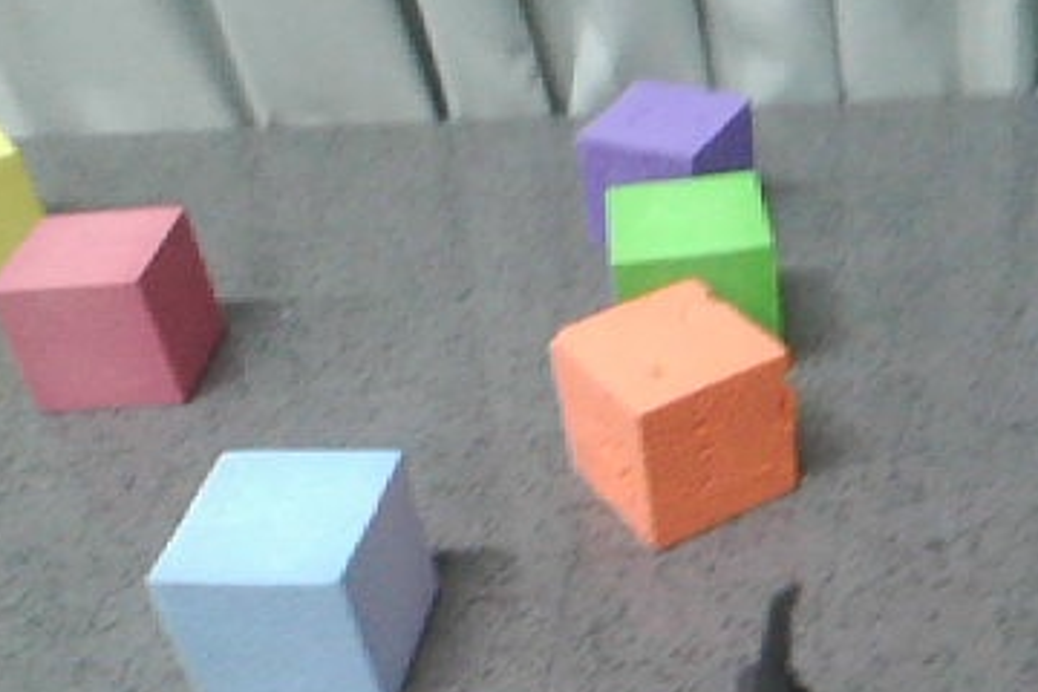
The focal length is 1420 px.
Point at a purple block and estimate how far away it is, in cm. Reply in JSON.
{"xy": [661, 131], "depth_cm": 61.6}
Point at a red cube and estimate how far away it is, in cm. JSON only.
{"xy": [102, 304], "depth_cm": 55.3}
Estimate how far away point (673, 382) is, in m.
0.463
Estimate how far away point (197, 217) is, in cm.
71.7
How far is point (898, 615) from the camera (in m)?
0.453
